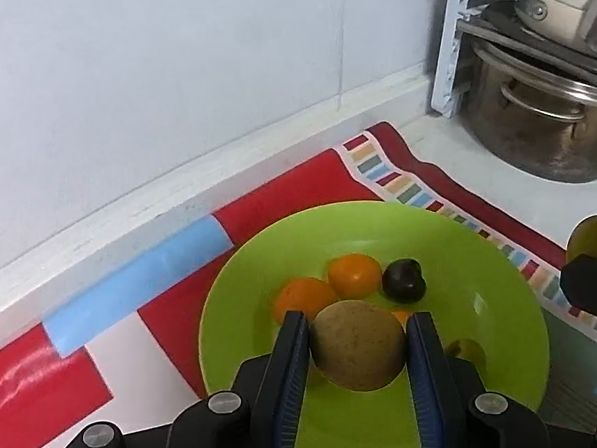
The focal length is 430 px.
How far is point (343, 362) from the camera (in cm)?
10.6
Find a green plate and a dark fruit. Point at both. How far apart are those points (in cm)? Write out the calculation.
Green plate: pixel (356, 441), depth ≈ 20.7 cm
Dark fruit: pixel (402, 281), depth ≈ 26.9 cm
Difference across the image ≈ 8.5 cm
Depth difference = 26.9 - 20.7 = 6.2 cm
Total distance = sqrt(difference across the image^2 + depth difference^2) = sqrt(8.5^2 + 6.2^2) = 10.5 cm
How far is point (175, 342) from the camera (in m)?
0.252
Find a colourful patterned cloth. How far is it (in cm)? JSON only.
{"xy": [36, 378], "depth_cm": 20.8}
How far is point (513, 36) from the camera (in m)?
0.352
